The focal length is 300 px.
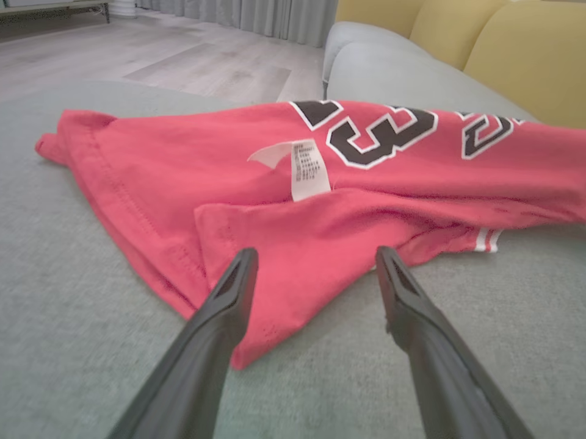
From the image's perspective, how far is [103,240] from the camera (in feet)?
0.541

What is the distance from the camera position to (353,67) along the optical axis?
36.99 inches

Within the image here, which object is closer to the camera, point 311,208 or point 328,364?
point 328,364

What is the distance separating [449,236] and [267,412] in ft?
0.495

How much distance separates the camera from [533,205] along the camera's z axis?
19.8 cm

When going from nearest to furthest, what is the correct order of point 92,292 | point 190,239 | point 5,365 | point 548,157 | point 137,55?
point 5,365 < point 92,292 < point 190,239 < point 548,157 < point 137,55

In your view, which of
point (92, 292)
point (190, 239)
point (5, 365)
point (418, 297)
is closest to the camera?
point (418, 297)

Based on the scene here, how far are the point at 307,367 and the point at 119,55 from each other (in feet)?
6.994

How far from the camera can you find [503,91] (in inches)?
41.68

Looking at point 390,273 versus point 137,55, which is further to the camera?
point 137,55

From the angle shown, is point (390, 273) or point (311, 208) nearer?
point (390, 273)

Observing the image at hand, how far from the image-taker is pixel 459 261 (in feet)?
0.608

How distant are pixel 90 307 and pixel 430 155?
0.725 feet

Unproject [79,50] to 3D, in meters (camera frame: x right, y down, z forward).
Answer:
(-1.165, -0.928, 1.706)

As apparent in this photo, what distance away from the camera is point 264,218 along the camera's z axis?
16.4 cm

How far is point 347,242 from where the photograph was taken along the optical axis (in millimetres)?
167

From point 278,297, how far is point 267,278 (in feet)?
0.039

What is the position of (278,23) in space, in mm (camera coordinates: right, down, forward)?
(-151, -2037, 3173)

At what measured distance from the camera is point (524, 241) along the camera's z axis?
211 millimetres

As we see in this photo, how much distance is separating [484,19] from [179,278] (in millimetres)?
1781

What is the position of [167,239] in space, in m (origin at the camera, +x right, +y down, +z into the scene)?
(-0.066, 0.011, 0.163)

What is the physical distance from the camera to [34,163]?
0.212 m

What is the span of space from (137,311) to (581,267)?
0.286 m
